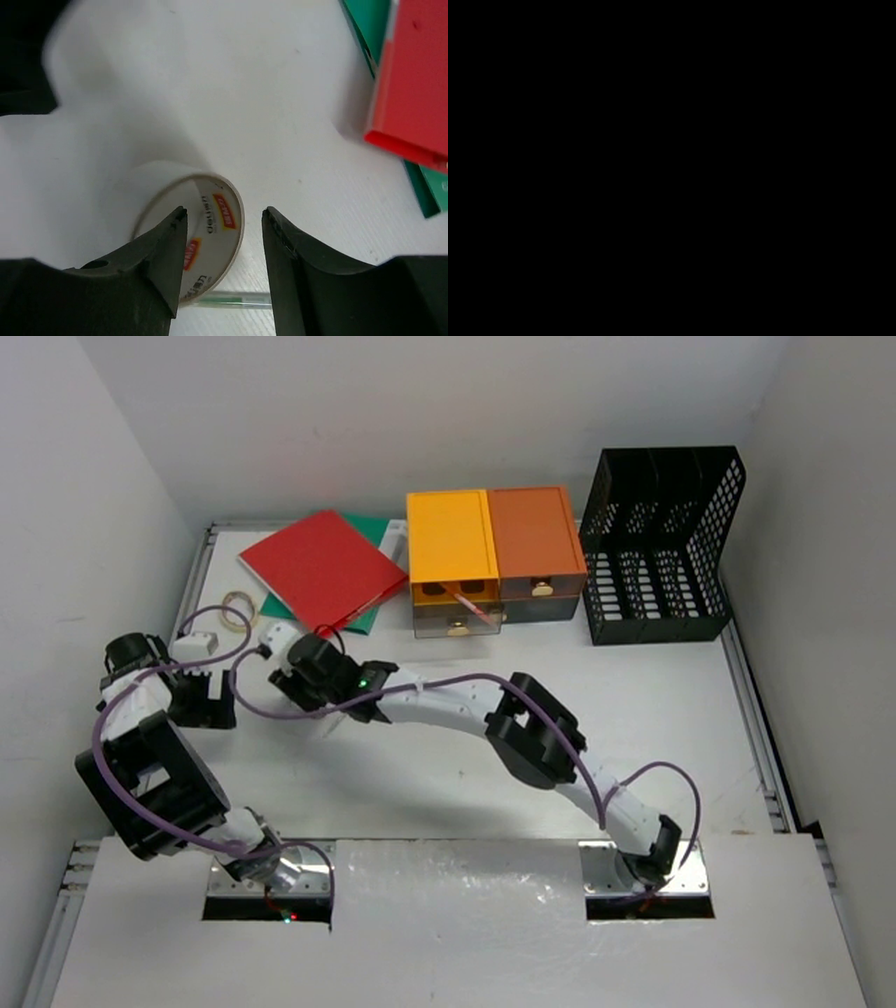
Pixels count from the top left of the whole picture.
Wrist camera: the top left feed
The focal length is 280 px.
Q: In the direction the gripper is pointing, how far off is the tape roll at (206, 211)? Report lengths in cm. Digits only.
A: 2.9
Q: How far left or right of the fingertips is the tape roll at (206, 211)? Report lengths in cm. Digits only. Count right as positive.
A: -1.3
